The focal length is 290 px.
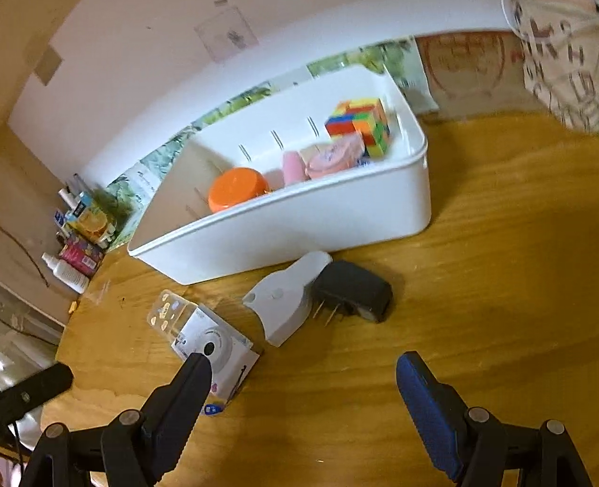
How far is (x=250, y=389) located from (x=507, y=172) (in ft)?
1.036

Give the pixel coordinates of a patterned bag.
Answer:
(584, 53)

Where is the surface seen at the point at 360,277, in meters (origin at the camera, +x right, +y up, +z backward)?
(0.046, -0.025, -0.212)

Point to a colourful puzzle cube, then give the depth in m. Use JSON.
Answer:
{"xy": [359, 125], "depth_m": 0.297}

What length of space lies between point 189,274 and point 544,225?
14.14 inches

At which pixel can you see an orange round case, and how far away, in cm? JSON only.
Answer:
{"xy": [236, 187], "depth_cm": 34.0}

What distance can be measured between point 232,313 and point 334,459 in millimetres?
170

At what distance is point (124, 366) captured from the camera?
0.309 m

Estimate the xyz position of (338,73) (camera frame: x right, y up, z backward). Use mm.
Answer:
(50, 230, -343)

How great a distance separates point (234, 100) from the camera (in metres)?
0.413

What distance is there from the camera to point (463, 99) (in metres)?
0.333

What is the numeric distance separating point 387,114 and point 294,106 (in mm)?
129

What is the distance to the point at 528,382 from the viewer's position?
12.8cm

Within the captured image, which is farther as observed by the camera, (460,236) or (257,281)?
(257,281)

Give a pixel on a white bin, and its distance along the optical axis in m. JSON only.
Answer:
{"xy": [300, 228], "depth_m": 0.238}

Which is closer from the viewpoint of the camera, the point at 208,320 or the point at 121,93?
the point at 208,320

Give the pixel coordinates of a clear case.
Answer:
[168,311]

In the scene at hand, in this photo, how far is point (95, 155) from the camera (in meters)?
0.496

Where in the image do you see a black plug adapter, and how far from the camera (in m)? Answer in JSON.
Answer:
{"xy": [355, 296], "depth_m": 0.203}

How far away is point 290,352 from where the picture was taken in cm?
22.3

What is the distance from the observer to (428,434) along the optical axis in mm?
71

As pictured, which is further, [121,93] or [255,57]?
[121,93]

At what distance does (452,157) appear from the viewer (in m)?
0.277
